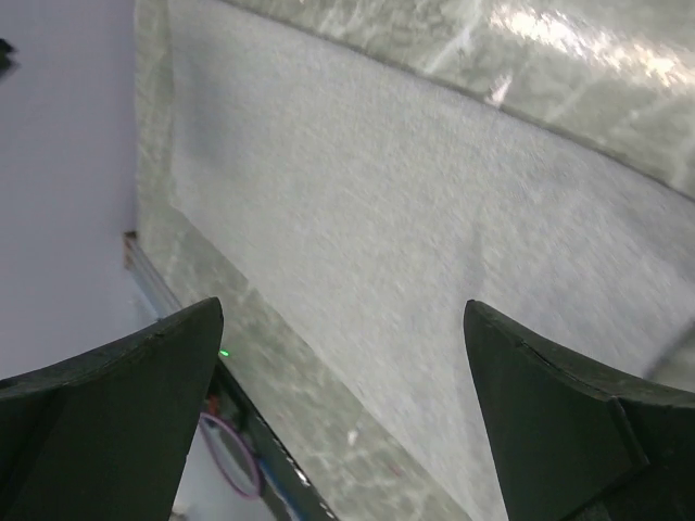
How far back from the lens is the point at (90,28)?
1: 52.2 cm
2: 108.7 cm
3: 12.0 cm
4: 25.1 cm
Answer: 1
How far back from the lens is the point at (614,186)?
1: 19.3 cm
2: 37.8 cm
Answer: 1
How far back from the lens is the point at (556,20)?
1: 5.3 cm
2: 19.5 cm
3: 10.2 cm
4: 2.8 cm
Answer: 2
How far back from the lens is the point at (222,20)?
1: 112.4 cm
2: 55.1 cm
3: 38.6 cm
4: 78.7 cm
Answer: 3
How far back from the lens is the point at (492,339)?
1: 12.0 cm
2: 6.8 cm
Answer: 1
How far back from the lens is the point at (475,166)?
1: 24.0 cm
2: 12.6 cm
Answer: 1
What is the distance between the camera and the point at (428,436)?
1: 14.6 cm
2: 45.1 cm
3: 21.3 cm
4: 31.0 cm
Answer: 4
